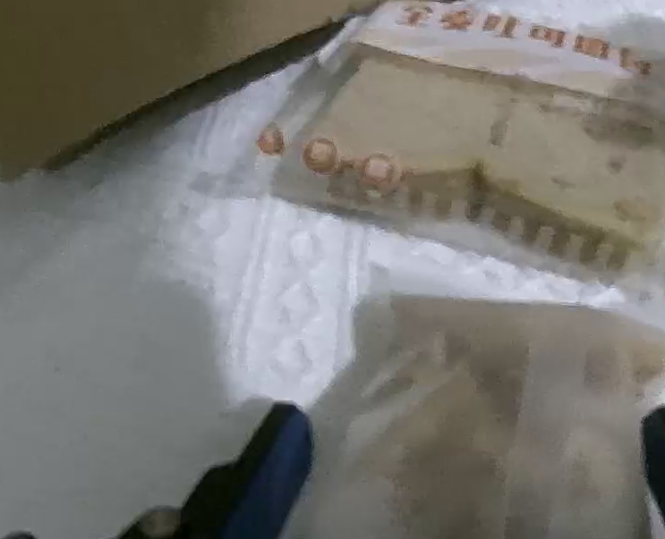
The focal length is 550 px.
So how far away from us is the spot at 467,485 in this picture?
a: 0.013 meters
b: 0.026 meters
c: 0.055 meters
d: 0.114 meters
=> d
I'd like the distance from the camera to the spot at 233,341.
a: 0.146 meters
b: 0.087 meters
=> a
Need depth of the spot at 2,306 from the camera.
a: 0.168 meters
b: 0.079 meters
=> a
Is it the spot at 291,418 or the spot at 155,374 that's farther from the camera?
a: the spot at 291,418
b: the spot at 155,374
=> b
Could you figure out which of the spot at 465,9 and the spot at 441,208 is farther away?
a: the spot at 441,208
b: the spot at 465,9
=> b
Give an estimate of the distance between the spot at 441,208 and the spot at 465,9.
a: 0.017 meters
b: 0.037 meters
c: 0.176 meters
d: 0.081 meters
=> d
